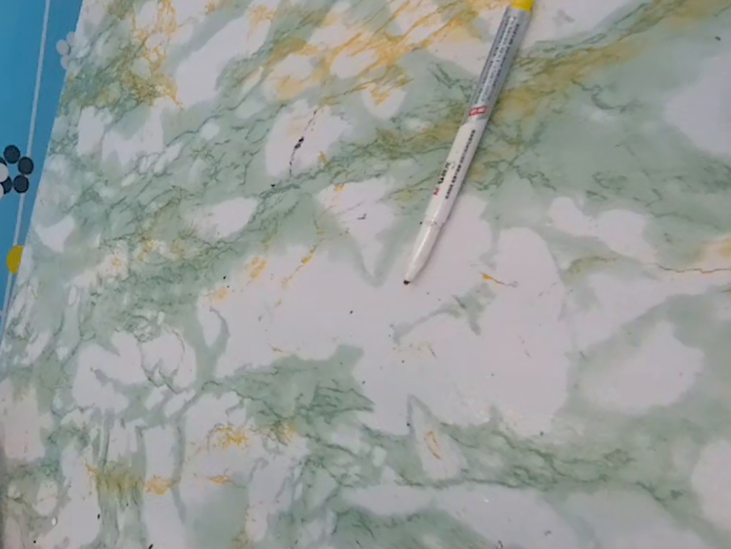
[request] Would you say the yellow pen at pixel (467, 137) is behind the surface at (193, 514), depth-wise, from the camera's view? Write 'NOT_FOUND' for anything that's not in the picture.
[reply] nope
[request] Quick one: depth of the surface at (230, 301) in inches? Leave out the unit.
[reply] 16.3
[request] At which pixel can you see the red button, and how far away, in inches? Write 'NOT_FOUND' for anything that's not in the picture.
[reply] NOT_FOUND
